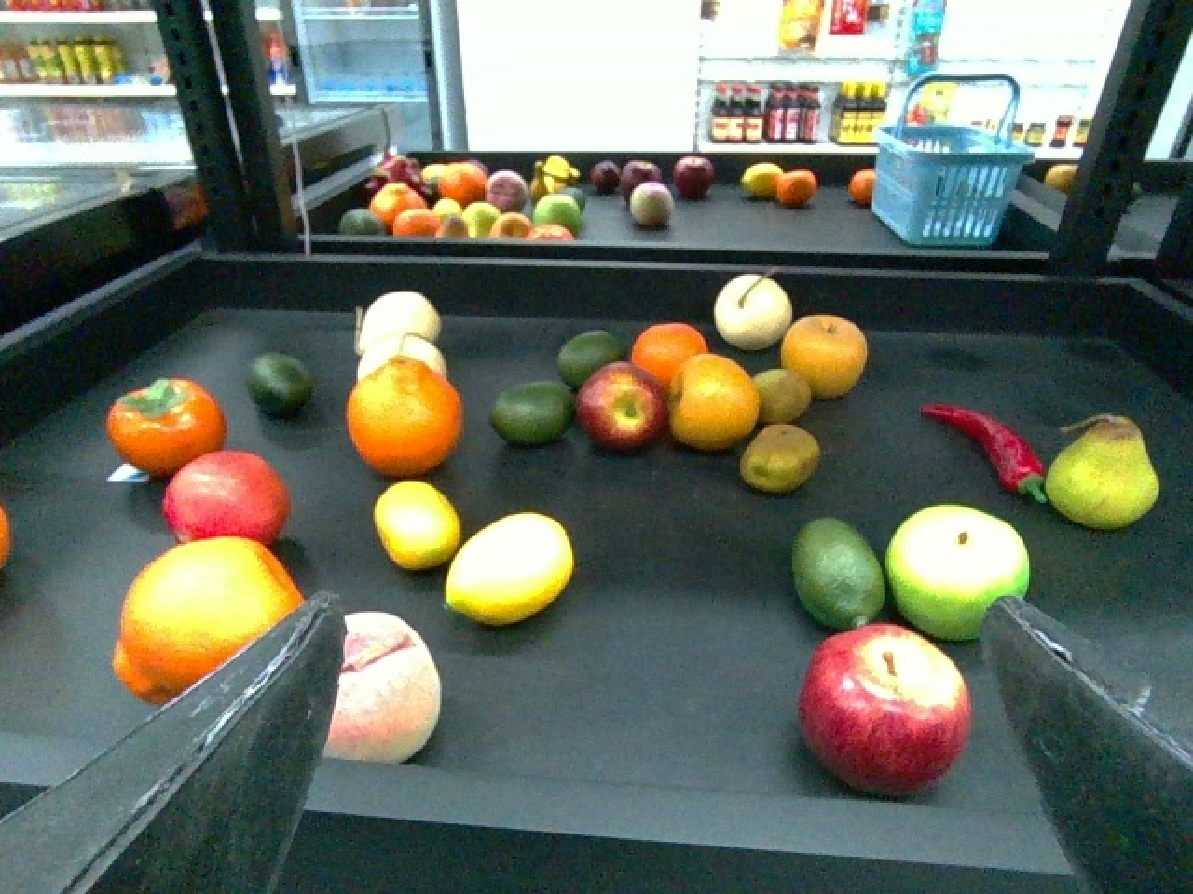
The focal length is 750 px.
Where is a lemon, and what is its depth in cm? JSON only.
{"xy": [509, 568], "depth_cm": 48.7}
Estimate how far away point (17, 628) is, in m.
0.496
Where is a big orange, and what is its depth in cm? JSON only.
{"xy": [196, 611], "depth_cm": 39.4}
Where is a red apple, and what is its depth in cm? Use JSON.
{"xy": [886, 706], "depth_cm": 35.7}
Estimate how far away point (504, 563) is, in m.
0.489
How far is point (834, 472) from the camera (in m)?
0.669
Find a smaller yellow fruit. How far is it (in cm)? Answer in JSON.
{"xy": [416, 522], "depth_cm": 53.9}
